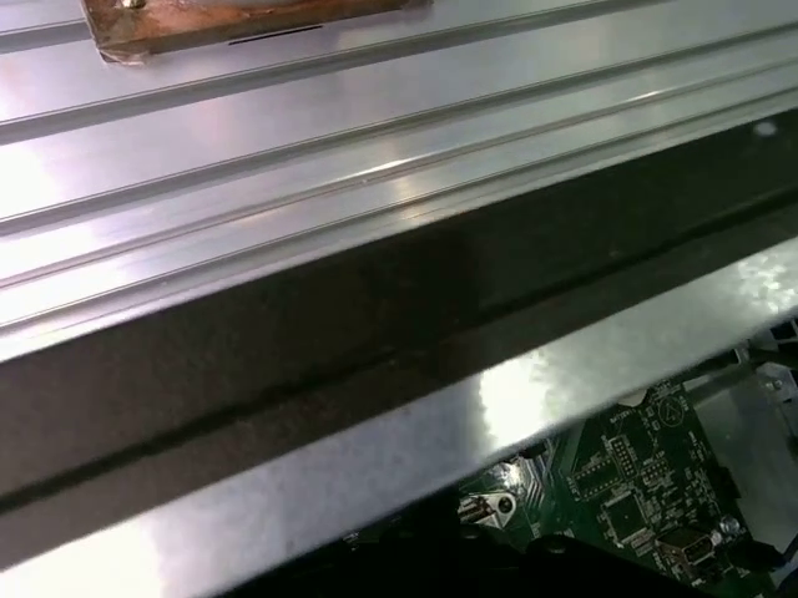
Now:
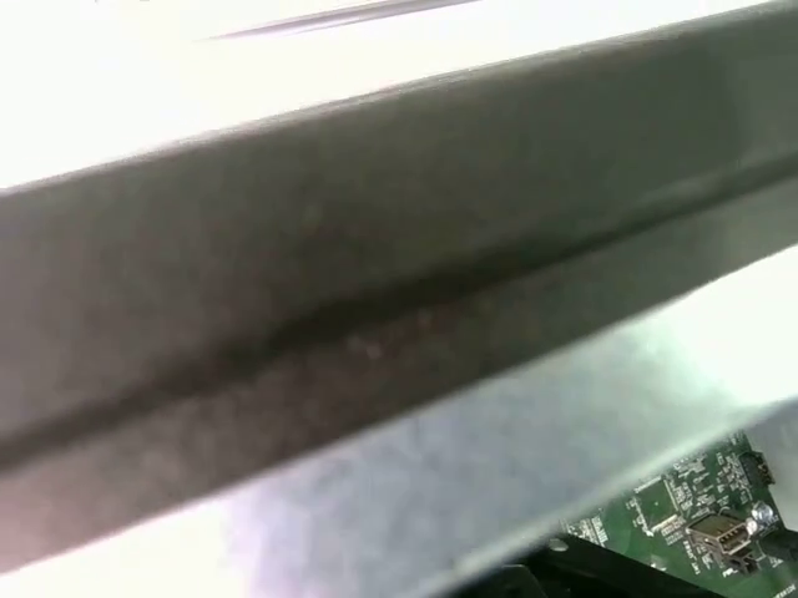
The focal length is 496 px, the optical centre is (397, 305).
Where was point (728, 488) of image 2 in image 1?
[696, 502]
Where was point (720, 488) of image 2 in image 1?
[688, 502]
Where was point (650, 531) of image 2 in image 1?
[620, 543]
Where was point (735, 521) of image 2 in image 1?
[700, 533]
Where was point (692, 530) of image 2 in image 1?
[661, 542]
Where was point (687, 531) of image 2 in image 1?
[656, 543]
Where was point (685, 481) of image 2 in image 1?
[654, 495]
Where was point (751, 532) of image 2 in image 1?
[715, 543]
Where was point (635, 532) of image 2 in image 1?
[606, 544]
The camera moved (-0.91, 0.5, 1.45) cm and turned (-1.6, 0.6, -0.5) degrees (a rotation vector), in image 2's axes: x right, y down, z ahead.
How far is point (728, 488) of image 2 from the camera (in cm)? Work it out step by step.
Match in image 1: (696, 502)
Lens distortion: small
With the camera's turn undone = (696, 502) rotated by (1.6, -0.6, 0.5) degrees = (684, 488)
Parallax in x = 684 - 728 = -44 px
Pixels from centre = 684 - 397 = 287 px
Depth = (focal length * move right - pixels from centre * move ahead) / parallax = (496 * (-0.91) - 287 * 1.45) / (-44) = (-451.36 - 416.15) / (-44) = -867.51 / (-44) = 19.7 cm
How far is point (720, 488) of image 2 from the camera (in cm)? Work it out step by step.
Match in image 1: (688, 502)
Lens distortion: small
With the camera's turn undone = (688, 502) rotated by (1.6, -0.6, 0.5) degrees = (676, 487)
Parallax in x = 676 - 720 = -44 px
Pixels from centre = 676 - 397 = 279 px
Depth = (focal length * move right - pixels from centre * move ahead) / parallax = (496 * (-0.91) - 279 * 1.45) / (-44) = (-451.36 - 404.55) / (-44) = -855.91 / (-44) = 19.5 cm
